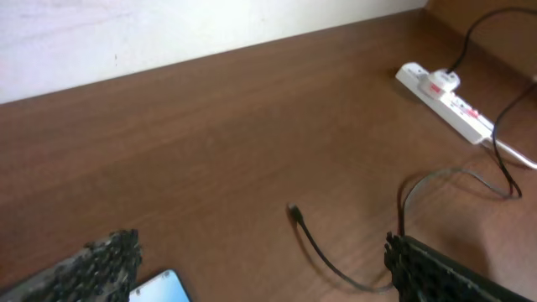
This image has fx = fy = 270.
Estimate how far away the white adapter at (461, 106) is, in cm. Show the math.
Real span: about 20.4 cm
Edges: (410, 63), (491, 132)
Apparent span = sqrt((491 - 410)^2 + (132 - 63)^2) = 106 px
Distance = focal length * real span / apparent span = 270 * 20.4 / 106 = 52.0 cm
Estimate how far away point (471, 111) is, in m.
0.523
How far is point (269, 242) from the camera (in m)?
0.321
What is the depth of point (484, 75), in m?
0.677
